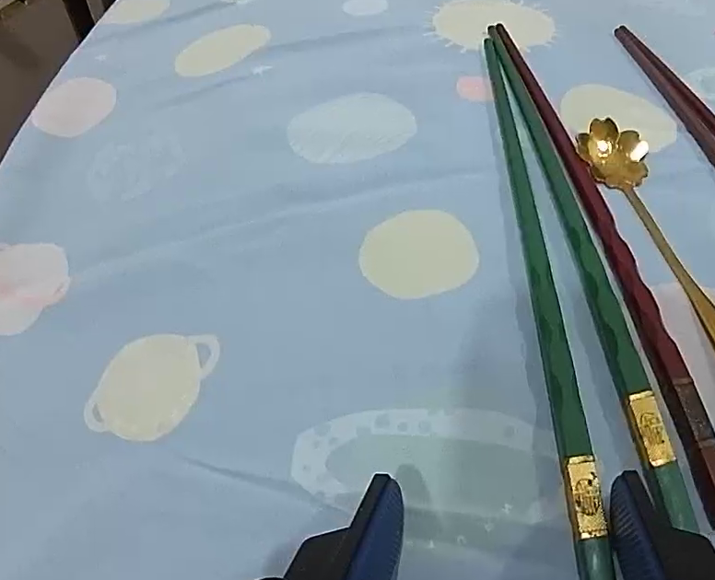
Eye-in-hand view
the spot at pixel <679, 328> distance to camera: 14.0 cm
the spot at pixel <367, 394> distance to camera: 14.4 cm
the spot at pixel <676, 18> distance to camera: 25.6 cm
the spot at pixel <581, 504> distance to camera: 11.4 cm
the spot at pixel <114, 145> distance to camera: 23.3 cm
